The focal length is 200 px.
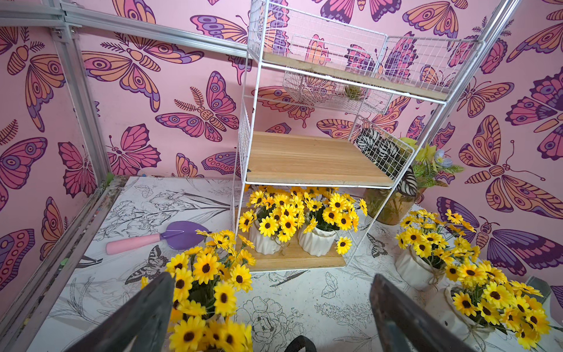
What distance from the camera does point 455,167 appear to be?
1.999ft

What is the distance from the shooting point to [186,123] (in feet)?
2.05

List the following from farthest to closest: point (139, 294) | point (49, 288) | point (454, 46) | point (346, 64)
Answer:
point (454, 46) > point (346, 64) > point (49, 288) > point (139, 294)

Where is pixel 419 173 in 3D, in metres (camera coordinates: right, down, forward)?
(0.430, 0.004, 0.574)

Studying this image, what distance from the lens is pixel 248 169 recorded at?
331mm

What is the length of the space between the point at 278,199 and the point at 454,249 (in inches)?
15.86

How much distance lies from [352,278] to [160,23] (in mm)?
765

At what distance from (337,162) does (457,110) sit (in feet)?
2.31

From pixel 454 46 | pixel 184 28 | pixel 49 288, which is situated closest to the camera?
pixel 49 288

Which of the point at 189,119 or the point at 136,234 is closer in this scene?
the point at 136,234

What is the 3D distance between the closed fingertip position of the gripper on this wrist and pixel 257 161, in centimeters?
27.8

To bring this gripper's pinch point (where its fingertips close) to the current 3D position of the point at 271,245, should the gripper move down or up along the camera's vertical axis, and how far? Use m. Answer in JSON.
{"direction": "down", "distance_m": 0.113}

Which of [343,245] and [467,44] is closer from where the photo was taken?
[343,245]

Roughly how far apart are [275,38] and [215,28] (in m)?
0.16

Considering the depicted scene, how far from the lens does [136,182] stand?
2.038 ft

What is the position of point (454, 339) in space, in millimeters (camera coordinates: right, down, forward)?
(57, 49, 62)

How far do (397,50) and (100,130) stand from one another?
958mm

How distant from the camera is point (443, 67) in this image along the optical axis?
0.71m

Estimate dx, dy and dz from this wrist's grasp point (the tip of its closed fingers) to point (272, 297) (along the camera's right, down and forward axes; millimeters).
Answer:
(1, 200, 327)

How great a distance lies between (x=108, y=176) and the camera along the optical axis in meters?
0.63

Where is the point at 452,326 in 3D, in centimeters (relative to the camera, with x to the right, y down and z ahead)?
(36.4, 29.2, 39.8)

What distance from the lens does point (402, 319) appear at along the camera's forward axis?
0.08 metres

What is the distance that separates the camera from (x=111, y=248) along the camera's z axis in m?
0.42

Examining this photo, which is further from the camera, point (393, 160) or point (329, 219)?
point (393, 160)

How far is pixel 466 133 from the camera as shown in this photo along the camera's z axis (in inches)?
28.46

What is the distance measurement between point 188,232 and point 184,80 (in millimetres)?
396

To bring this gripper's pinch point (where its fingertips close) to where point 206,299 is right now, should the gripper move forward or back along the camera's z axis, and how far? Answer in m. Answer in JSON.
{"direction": "forward", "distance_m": 0.185}
